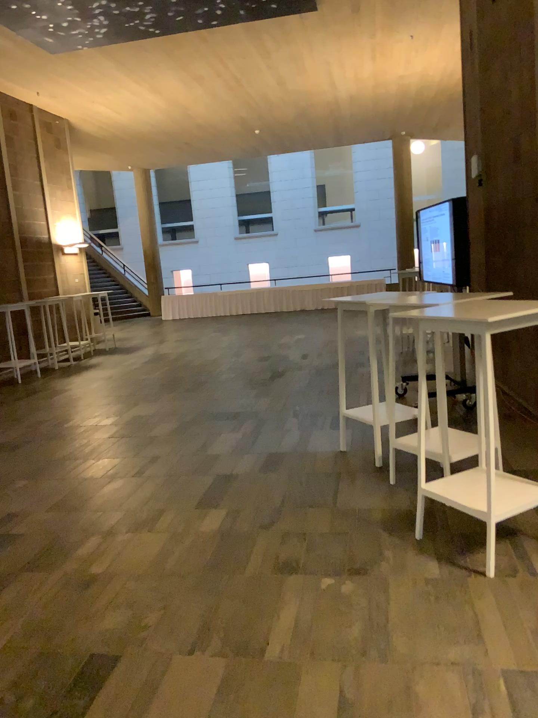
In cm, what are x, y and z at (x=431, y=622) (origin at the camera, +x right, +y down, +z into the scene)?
(65, 108, 237)

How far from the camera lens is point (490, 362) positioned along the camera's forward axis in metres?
2.93

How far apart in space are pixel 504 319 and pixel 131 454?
328 centimetres

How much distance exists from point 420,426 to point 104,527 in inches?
77.6

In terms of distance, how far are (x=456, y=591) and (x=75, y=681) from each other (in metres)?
1.58

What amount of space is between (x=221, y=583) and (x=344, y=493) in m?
1.20

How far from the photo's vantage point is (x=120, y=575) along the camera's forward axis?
9.70 feet

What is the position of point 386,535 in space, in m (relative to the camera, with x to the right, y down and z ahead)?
(0.63, 0.98, 3.15)

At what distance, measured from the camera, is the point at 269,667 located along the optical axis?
2199mm

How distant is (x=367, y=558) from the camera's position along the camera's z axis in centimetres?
293

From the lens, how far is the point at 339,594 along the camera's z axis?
2.63 metres

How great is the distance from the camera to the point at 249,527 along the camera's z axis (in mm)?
3383

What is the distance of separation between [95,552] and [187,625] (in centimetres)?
95

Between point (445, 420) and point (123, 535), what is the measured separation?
1.97 meters

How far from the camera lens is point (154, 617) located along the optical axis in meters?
2.57

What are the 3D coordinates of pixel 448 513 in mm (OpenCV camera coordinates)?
(1023, 918, 3371)

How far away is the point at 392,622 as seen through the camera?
239cm

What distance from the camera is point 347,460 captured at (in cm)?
437
